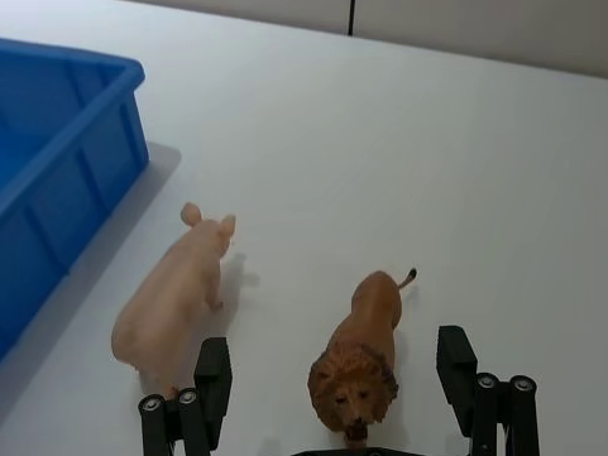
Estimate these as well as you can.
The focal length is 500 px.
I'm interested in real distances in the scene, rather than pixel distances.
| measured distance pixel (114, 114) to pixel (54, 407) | 16.2 cm |
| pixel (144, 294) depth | 21.6 cm |
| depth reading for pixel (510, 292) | 27.9 cm |
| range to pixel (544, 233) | 31.2 cm |
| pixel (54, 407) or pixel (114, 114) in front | pixel (54, 407) |
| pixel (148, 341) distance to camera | 20.3 cm |
